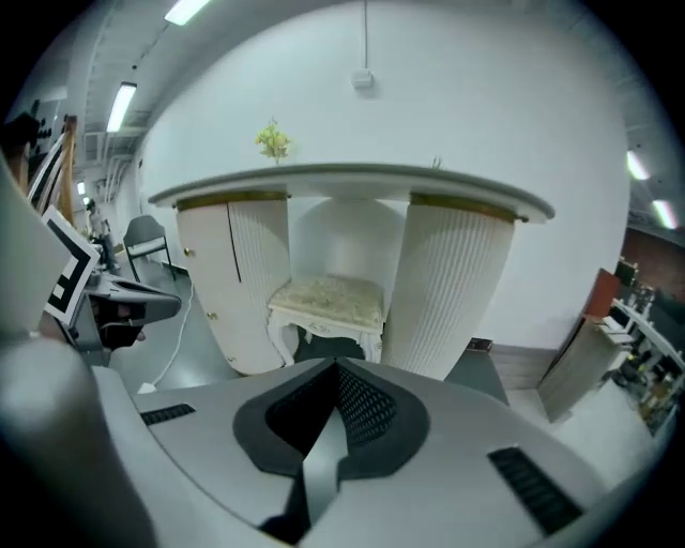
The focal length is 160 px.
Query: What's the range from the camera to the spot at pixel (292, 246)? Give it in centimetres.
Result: Estimated at 102.8 centimetres.
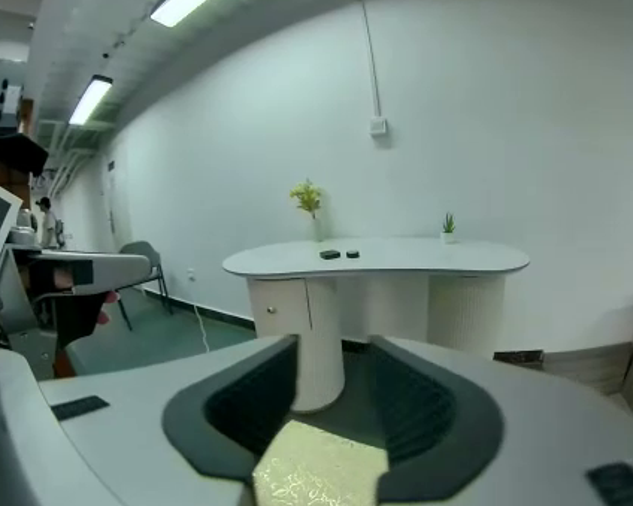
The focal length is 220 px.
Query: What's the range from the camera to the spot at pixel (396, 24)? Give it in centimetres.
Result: Estimated at 78.4 centimetres.
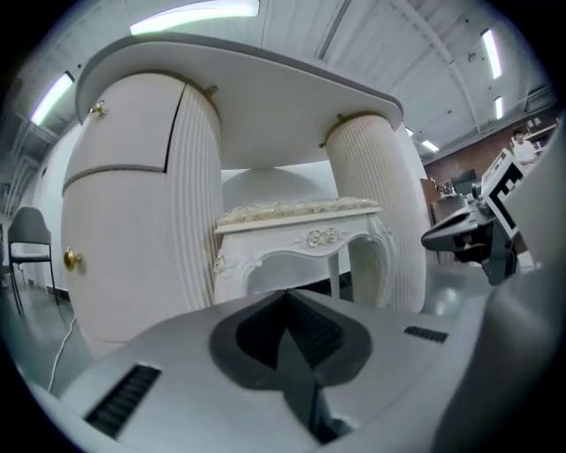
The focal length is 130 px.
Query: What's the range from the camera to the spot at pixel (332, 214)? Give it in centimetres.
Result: Estimated at 23.5 centimetres.
